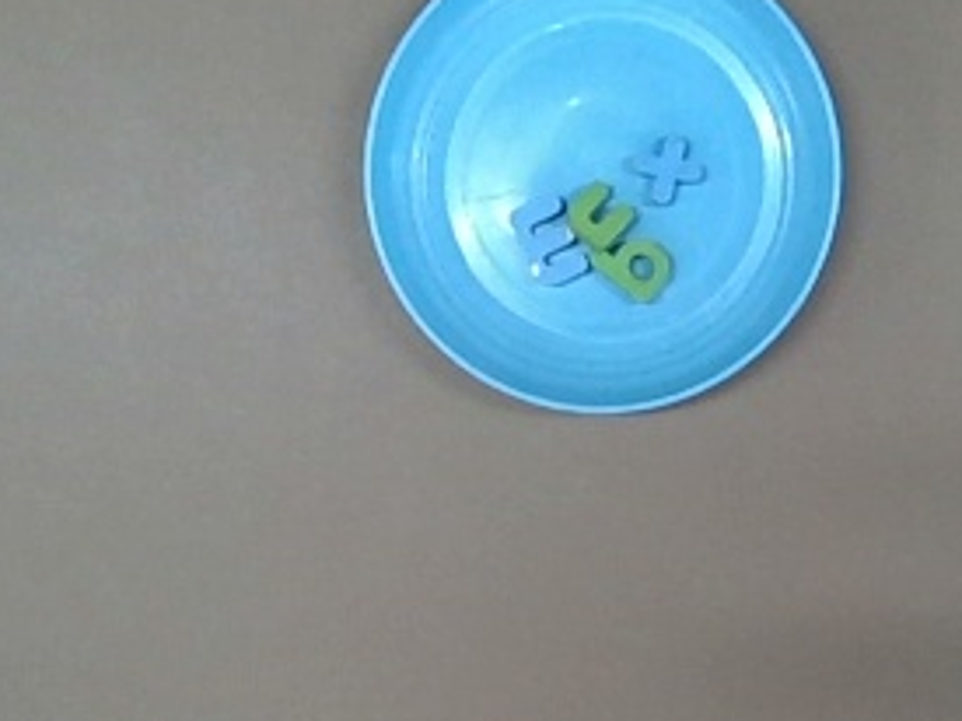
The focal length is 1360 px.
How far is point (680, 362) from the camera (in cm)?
58.6
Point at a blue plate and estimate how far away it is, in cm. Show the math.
Location: (439, 285)
Edges: (365, 171), (841, 171)
Size in the image = 841 - 365 = 476 px
Actual size ≈ 19.9 cm
Depth = focal length · actual size / size in the image = 1360 · 19.9 / 476 = 56.9 cm
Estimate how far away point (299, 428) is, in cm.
60.5
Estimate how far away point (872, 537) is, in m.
0.608
